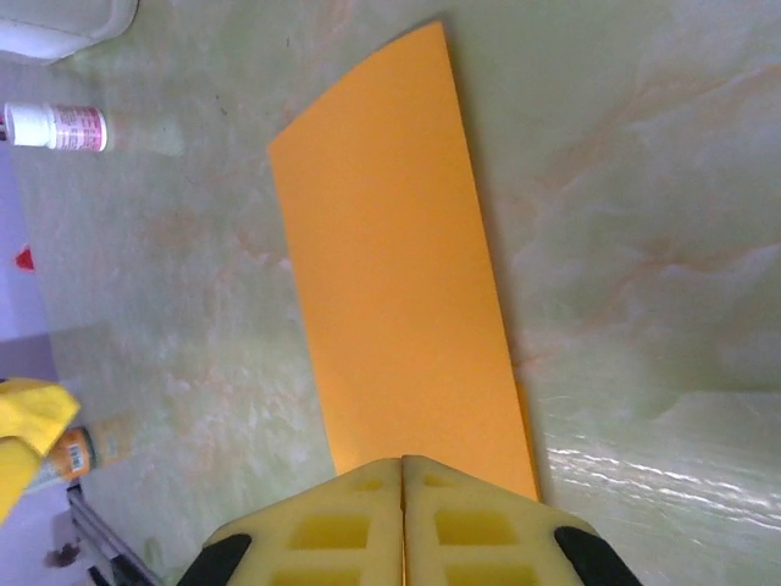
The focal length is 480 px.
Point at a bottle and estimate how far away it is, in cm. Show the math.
Position in the image: (55, 126)
Edges: (56, 148), (58, 106)
Apparent size = √((58 − 56)² + (148 − 106)²) = 42 px
Actual size ≈ 2.7 cm
Distance from the camera = focal length × actual size ÷ apparent size = 480 × 2.7 ÷ 42 = 30.9 cm
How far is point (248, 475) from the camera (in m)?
0.260
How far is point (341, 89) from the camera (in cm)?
16.3
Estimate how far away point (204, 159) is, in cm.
23.6
